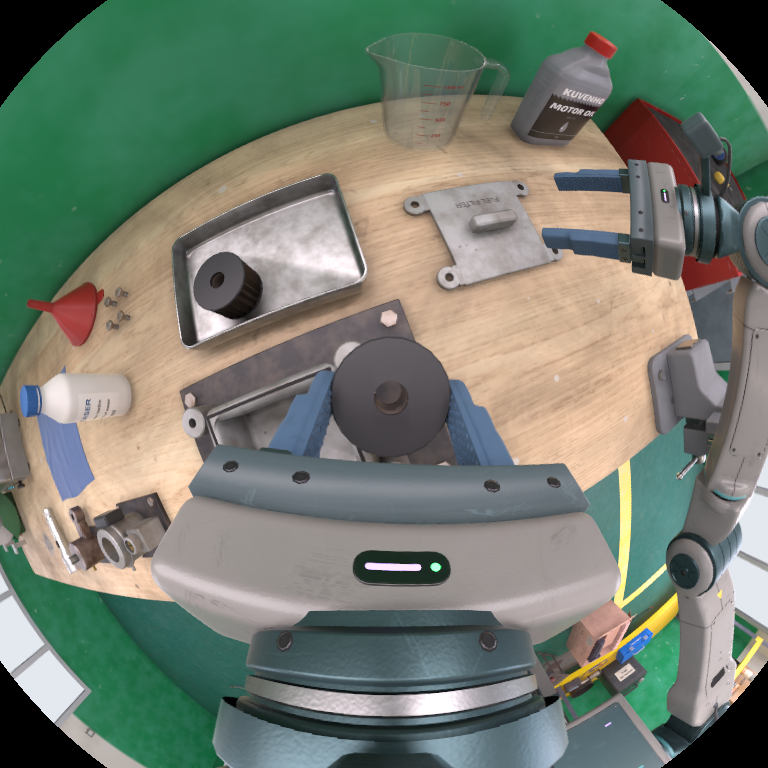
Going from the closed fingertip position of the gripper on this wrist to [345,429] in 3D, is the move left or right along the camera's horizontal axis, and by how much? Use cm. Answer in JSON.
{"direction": "left", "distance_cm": 2.4}

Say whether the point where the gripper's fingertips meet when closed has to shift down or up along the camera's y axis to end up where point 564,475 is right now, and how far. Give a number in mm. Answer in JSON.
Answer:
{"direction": "down", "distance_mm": 24}

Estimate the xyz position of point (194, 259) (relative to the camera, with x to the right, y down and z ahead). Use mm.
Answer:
(-245, -161, 288)

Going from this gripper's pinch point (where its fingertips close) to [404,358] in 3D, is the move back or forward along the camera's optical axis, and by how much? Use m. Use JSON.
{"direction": "back", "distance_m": 0.018}

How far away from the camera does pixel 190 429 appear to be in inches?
8.40

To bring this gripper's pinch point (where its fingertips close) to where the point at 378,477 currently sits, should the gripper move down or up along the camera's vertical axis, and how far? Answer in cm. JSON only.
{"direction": "down", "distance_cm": 2.1}

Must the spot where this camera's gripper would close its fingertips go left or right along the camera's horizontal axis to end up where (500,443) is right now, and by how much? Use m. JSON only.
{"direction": "right", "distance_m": 0.043}

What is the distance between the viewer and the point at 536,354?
11.77 inches

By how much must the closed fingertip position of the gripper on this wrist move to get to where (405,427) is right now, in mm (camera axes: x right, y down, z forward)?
(8, 19, -16)

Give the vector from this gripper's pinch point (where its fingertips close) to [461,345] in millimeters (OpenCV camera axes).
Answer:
(80, -45, 134)

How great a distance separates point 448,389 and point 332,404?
61 mm

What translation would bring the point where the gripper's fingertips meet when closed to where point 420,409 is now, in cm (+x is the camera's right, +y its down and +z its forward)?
(1.5, 1.0, -1.7)

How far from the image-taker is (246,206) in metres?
0.26

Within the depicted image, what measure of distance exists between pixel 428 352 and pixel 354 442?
0.06 meters

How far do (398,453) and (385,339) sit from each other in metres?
0.06

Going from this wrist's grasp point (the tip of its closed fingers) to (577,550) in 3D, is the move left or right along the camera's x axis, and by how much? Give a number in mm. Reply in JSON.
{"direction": "right", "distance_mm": 41}

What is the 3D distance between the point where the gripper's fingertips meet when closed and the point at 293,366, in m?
0.15

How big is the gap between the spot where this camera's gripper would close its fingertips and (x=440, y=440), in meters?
0.14

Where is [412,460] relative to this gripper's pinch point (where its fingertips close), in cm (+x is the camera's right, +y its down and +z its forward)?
(2.6, 7.5, 12.3)

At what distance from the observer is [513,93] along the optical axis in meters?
0.29
